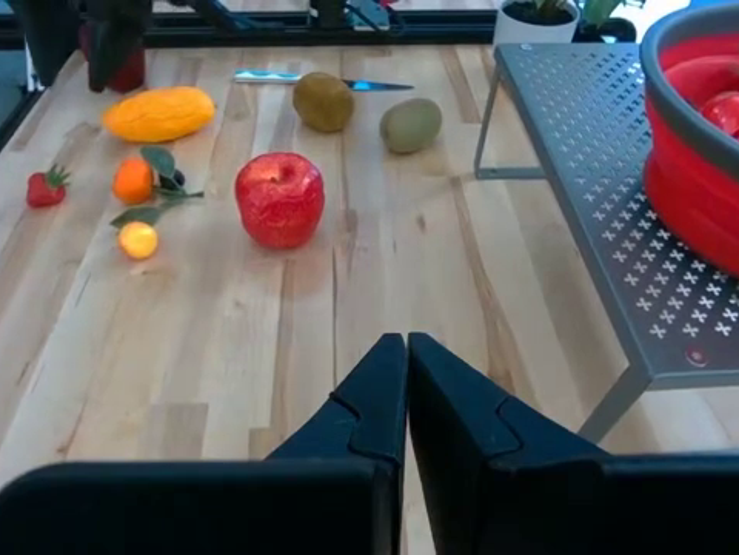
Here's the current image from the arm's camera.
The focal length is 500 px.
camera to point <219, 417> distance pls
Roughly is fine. 34 centimeters from the camera.
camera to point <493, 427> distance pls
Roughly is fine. 7 centimeters from the camera.
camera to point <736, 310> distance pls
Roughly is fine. 24 centimeters from the camera.
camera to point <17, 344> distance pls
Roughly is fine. 38 centimeters from the camera.
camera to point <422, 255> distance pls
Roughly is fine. 45 centimeters from the camera.
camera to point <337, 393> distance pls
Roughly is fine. 8 centimeters from the camera.
